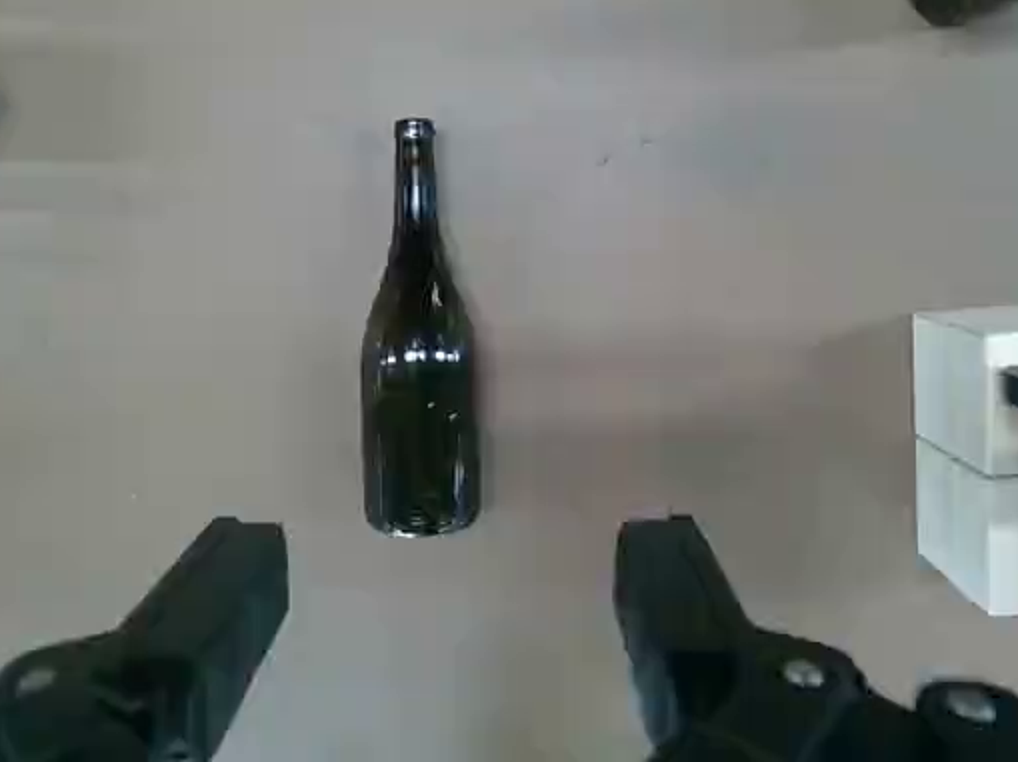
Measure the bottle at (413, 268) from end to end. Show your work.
True size ≈ 29.6 cm
Edge pixels: (408, 118), (424, 536)
Size in pixels = √((424 - 408)² + (536 - 118)²) = 418 px
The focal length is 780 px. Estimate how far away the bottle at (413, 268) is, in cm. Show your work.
Distance = focal length × true size / size in pixels = 780 × 29.6 / 418 = 55.2 cm
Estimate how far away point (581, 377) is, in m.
0.61
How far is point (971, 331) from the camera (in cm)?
53.0
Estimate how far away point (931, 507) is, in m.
0.60
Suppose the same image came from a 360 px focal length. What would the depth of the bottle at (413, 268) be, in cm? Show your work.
Distance = focal length × true size / size in pixels = 360 × 29.6 / 418 = 25.5 cm
